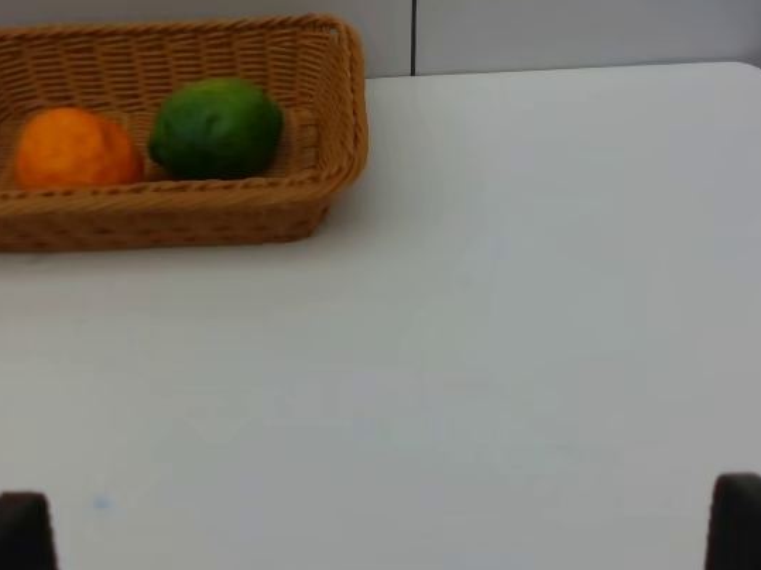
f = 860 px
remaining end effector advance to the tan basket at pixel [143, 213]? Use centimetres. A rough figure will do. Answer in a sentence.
Along the gripper's pointing direction, the tan basket at pixel [143, 213] lies ahead of the fingertips by 40 centimetres.
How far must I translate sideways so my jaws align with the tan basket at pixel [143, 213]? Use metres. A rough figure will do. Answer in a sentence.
The lateral offset of the tan basket at pixel [143, 213] from the gripper fingertips is 0.12 metres to the left.
